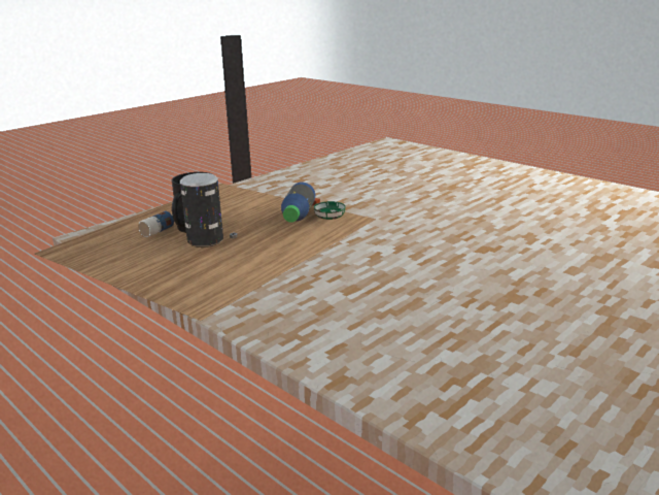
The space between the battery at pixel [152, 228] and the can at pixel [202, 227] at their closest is 6.3 cm.
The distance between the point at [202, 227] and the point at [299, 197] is 20.6 cm.
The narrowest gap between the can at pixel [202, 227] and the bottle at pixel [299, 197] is 11.9 cm.
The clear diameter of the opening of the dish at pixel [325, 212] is 6.0 cm.
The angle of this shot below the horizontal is 24 degrees.
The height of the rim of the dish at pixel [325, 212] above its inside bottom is 1.4 cm.
